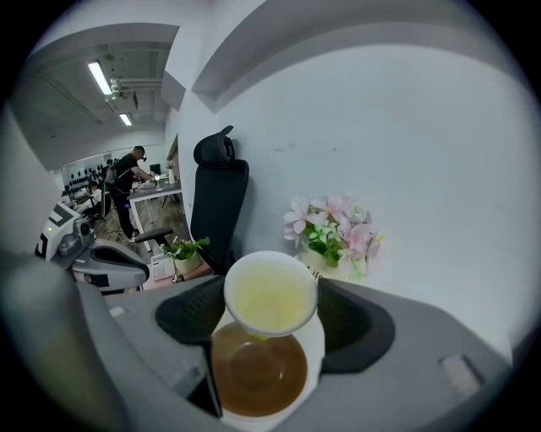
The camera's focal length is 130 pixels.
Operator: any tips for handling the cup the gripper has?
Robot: Hold it gently by the sides and keep it level in case there's something inside.
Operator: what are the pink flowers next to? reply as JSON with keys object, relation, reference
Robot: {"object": "pink flowers", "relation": "next to", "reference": "white wall"}
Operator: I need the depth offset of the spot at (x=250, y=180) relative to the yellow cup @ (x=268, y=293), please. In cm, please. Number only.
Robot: 43.3
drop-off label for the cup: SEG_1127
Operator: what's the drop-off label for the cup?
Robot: SEG_1127
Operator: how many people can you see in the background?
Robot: I can see one person, standing at a table on the left.
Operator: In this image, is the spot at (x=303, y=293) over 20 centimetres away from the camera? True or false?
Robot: False.
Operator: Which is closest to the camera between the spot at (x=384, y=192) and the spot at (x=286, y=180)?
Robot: spot at (x=384, y=192)
